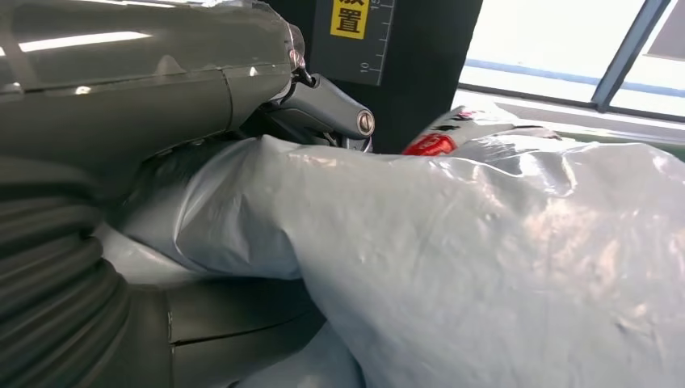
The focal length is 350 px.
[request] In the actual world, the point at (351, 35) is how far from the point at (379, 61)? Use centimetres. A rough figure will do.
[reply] 2 cm
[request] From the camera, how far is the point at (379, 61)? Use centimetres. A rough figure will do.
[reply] 21 cm
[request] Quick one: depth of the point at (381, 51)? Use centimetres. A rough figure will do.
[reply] 21 cm
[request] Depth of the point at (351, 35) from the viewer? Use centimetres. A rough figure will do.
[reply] 20 cm
